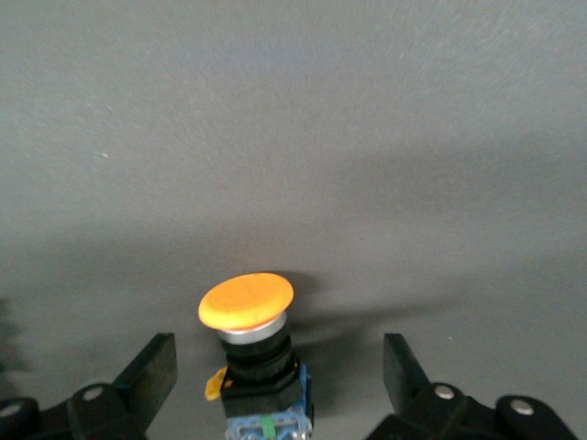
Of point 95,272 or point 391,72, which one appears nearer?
point 391,72

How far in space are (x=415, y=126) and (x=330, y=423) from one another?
0.151 m

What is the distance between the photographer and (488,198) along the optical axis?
15.1cm

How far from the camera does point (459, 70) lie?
0.460 ft

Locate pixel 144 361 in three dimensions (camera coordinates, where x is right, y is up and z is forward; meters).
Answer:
(-0.054, -0.050, 0.126)

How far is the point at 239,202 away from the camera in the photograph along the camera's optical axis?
0.515 ft

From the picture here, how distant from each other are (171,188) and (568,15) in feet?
0.565

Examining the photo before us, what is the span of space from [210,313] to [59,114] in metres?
0.108

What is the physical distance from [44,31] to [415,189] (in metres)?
0.167

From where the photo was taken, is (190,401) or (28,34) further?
(190,401)

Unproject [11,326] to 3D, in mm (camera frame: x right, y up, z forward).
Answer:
(-143, -53, 177)

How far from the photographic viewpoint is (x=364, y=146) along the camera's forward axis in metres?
0.149

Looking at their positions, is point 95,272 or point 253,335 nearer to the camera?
point 253,335

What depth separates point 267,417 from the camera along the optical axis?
0.152 metres

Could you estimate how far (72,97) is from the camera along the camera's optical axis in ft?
0.491

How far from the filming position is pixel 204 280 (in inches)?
6.56

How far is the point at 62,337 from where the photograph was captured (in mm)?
177

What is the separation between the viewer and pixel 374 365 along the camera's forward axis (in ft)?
0.565

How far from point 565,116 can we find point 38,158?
22.5cm

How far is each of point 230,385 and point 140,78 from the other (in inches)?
5.32

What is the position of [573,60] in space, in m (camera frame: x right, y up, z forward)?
(0.108, 0.063, 0.137)
